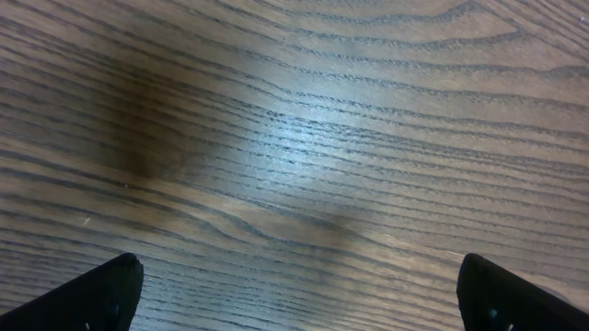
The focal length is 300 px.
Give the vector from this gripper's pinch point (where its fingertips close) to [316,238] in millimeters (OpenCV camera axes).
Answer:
(10, 0, 45)

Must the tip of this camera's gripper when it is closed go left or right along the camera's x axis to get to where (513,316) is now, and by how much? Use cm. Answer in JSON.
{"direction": "right", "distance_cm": 5.0}

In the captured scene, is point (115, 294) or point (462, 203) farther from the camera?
point (462, 203)

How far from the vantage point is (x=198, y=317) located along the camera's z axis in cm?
13.3

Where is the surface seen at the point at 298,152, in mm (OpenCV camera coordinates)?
(1, -6, 134)

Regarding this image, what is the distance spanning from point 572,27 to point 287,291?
0.203m

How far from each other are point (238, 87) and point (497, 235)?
159 mm

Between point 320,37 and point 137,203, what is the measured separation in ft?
0.341

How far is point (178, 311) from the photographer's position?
13.0cm

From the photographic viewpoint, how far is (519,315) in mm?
65

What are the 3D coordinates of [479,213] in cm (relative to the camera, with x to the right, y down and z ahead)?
(9.9, 2.6, 16.1)

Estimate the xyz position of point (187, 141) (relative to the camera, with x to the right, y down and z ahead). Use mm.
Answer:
(-44, -10, 122)

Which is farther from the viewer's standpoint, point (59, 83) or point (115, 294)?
point (59, 83)

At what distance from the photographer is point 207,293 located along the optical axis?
0.435ft

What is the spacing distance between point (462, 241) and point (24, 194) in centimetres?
20.1

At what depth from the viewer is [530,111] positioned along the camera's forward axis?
160 mm

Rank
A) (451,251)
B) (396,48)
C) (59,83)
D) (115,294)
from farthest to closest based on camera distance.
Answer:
(451,251) → (396,48) → (59,83) → (115,294)

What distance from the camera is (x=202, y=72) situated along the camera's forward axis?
120 millimetres

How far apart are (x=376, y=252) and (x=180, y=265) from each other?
0.303 ft

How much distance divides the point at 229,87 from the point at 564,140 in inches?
7.33

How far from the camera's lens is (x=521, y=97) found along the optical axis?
15.7cm

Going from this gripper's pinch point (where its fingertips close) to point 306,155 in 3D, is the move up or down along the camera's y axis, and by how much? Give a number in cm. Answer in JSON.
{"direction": "up", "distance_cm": 3.8}

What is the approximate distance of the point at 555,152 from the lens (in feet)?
0.549

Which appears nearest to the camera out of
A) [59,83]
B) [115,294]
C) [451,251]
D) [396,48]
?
[115,294]

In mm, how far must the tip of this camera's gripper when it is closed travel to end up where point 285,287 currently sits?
51

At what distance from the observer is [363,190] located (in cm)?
14.3

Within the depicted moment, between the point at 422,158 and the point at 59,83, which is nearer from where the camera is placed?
the point at 59,83
